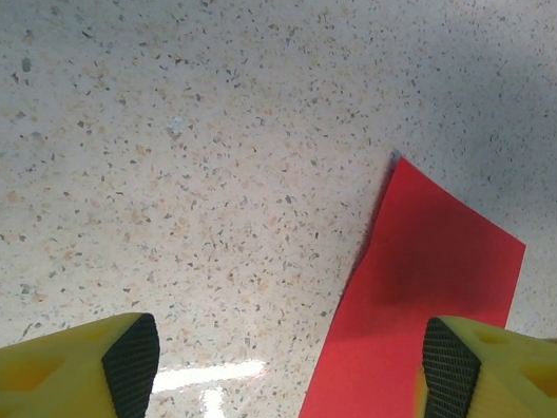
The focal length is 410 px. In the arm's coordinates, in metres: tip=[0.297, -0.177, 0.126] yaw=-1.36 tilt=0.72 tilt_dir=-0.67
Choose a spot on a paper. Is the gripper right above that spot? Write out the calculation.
Paper: pixel (422, 279)
Where the gripper would land: (152, 248)
Offset right in the picture ≈ 0.187 m
Offset up in the picture ≈ -0.042 m
Picture right, in the arm's axes = (cos(yaw), sin(yaw)) = (cos(-1.36), sin(-1.36)) = (0.209, -0.978)
Picture up, in the arm's axes = (-sin(yaw), cos(yaw)) = (0.978, 0.209)
Move = offset right · picture right + offset up · picture up = 0.187 · (0.209, -0.978) + (-0.042) · (0.978, 0.209) = (-0.002, -0.192) m
Goal = tip + move = (0.297, -0.177) + (-0.002, -0.192) = (0.295, -0.369) m
Length of the move = √((-0.002)² + (-0.192)²) = 0.192 m
Lined up (within 0.02 m)? 0.192 ≥ 0.02, so no
